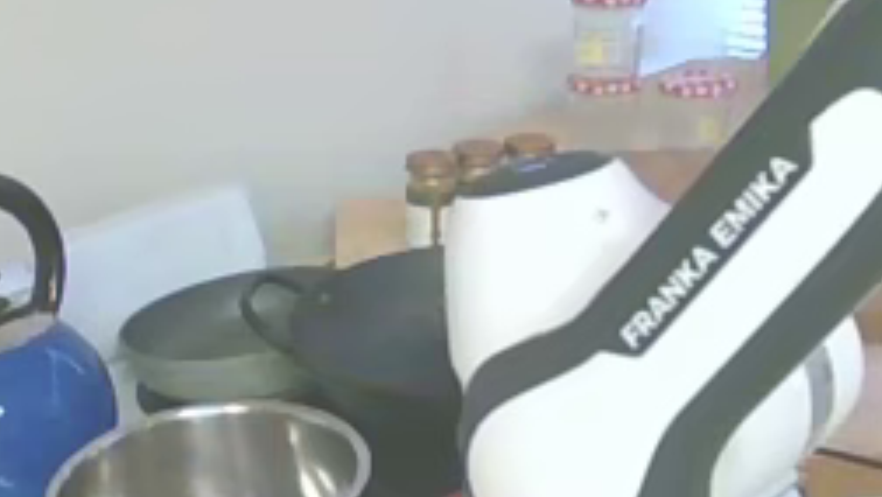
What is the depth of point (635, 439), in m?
0.45
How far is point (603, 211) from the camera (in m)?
0.56
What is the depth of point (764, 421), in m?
0.49
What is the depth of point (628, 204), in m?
0.56
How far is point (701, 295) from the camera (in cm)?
42.9
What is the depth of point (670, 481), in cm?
45.3
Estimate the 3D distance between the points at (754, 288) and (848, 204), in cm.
3.8
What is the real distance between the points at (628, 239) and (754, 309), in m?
0.14
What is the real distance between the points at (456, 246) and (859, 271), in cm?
21.8
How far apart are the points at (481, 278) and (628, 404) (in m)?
0.14
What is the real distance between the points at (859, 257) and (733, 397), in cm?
6.1
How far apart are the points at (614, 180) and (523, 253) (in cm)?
4.8
